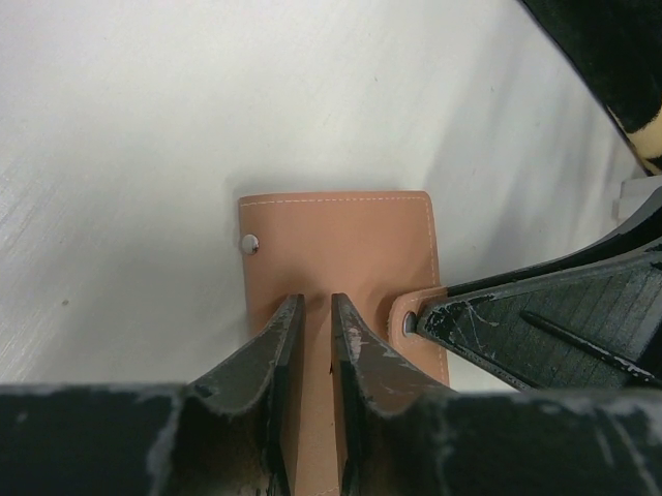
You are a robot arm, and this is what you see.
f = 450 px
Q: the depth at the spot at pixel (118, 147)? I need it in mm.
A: About 132mm.
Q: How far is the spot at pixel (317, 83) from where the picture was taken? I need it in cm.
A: About 17.4cm.
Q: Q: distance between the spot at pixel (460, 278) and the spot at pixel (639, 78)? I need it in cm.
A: About 20.1cm.
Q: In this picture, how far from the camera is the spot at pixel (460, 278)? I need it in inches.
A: About 8.5in.
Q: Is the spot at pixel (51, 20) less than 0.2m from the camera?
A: Yes.
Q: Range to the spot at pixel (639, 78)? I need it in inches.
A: About 11.5in.
